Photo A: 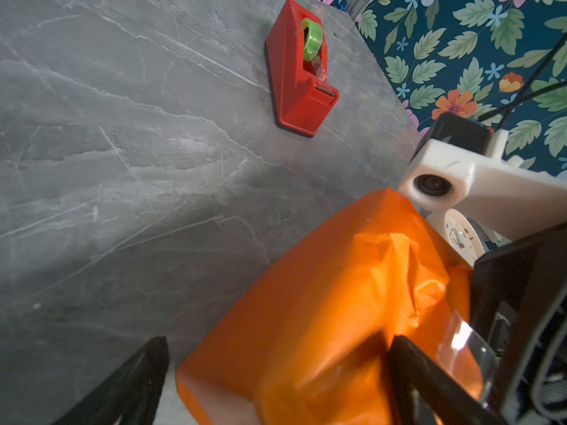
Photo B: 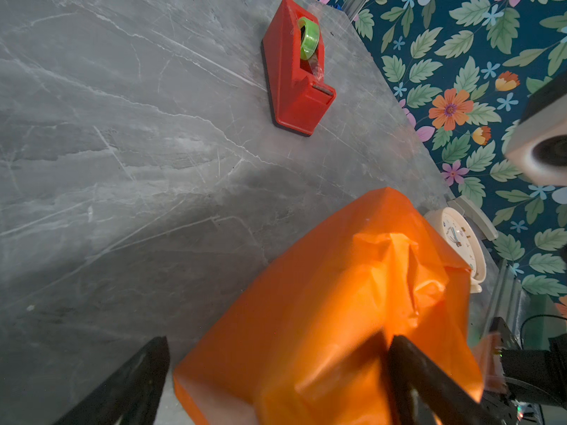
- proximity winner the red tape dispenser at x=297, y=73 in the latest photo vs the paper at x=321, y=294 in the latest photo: the paper
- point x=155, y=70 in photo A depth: 24.2 cm
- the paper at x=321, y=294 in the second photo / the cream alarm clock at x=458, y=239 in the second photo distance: 42.7 cm
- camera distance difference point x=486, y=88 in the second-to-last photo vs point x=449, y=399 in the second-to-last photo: 47.4 cm
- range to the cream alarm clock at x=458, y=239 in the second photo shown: 41.2 cm
